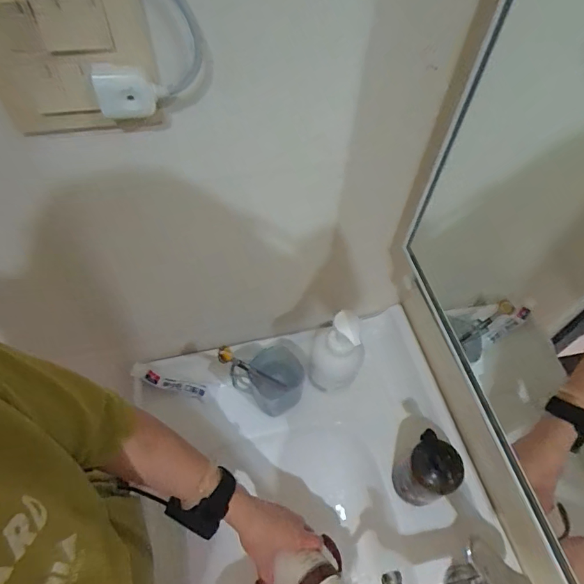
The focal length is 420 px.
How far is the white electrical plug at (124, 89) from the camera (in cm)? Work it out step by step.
Opposite edges: (94, 92), (157, 92)
Actual size ≈ 5.1 cm
Apparent size = 157 - 94 = 63 px
Depth = focal length × actual size / apparent size = 420 × 5.1 / 63 = 34.0 cm
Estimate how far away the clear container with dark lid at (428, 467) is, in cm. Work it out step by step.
Opposite edges: (452, 446), (402, 500)
Actual size ≈ 9.7 cm
Apparent size = √((452 - 402)² + (500 - 446)²) = 74 px
Depth = focal length × actual size / apparent size = 420 × 9.7 / 74 = 55.1 cm
